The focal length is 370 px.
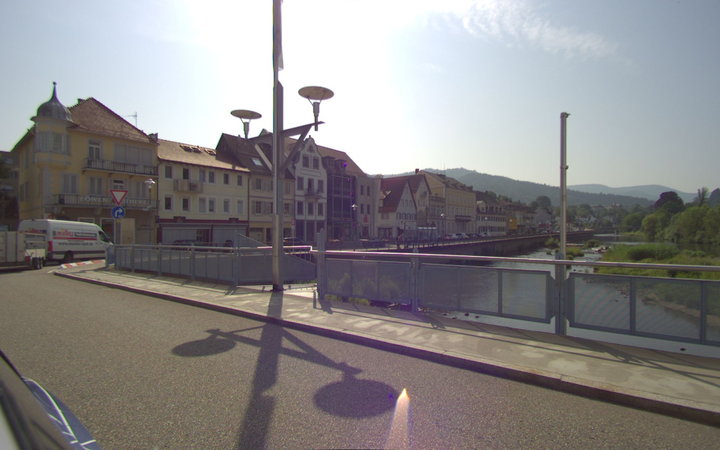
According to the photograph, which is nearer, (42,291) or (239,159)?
(42,291)

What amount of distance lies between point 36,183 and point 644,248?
7500 centimetres

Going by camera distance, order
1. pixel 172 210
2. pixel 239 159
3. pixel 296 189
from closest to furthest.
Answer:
pixel 172 210 → pixel 239 159 → pixel 296 189

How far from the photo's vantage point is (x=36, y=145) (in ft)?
100

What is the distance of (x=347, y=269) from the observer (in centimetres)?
747

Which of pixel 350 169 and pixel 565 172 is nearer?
pixel 565 172

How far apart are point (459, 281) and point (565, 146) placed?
243 cm

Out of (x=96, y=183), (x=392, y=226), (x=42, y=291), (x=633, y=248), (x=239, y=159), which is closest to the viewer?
(x=42, y=291)

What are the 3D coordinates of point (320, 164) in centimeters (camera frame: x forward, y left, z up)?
(5695, 523, 879)

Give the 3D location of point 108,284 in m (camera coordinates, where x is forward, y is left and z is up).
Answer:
(10.95, 7.21, -1.73)

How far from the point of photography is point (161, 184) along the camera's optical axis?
3758cm

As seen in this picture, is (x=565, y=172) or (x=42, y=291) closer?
(x=565, y=172)

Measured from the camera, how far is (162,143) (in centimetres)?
4290

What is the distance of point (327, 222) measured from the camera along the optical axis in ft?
198

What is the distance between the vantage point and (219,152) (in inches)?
1962

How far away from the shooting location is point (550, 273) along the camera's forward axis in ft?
17.0

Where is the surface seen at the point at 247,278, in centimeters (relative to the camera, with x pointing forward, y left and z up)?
(988, 283, -141)

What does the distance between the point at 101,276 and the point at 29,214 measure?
100 feet

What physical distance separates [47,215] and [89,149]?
6.45m

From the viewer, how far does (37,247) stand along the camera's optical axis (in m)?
20.9

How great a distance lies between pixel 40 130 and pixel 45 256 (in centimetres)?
1510

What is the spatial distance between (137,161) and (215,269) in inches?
1234

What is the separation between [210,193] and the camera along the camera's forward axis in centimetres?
4199
